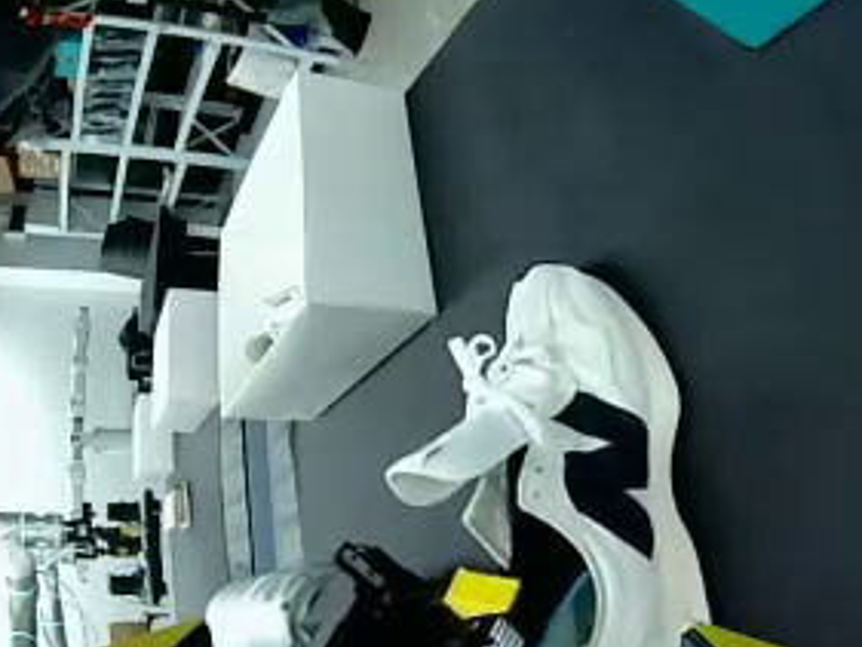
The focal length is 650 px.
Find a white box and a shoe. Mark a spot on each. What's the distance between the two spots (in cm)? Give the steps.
White box: pixel (323, 249), depth ~ 59.3 cm
Shoe: pixel (562, 443), depth ~ 36.6 cm
Offset in the image plane ~ 24.9 cm
Depth offset = 59.3 - 36.6 = 22.7 cm
Straight-line distance = sqrt(offset in the image plane**2 + depth offset**2) = sqrt(24.9**2 + 22.7**2) = 33.7 cm
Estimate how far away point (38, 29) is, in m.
2.442
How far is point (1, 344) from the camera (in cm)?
407.2
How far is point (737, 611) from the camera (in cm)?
33.9
